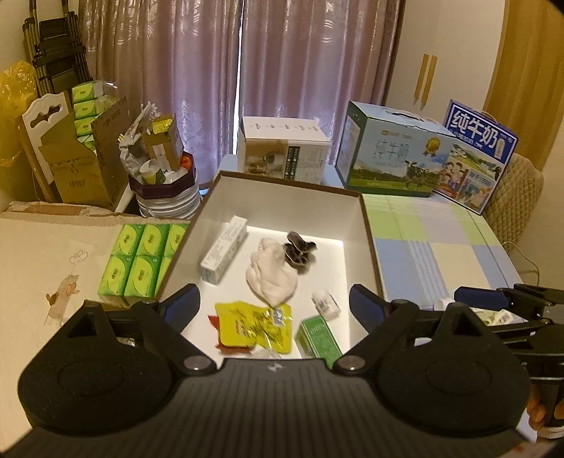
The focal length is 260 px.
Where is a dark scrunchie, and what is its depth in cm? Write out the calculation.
Pixel: (300, 250)
Edges: (284, 243), (309, 257)
Apparent size = √((309 − 284)² + (257 − 243)²) = 29 px
Physical size ≈ 4.6 cm
Distance from the camera = focal length × physical size ÷ apparent size = 260 × 4.6 ÷ 29 = 41.2 cm
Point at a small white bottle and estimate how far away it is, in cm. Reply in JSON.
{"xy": [326, 301], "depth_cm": 35.5}
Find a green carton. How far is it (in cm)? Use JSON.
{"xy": [319, 338], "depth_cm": 28.2}
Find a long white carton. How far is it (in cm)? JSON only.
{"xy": [224, 254], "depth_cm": 38.6}
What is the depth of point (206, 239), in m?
0.400
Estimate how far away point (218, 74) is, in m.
1.236
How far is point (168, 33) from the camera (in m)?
1.059
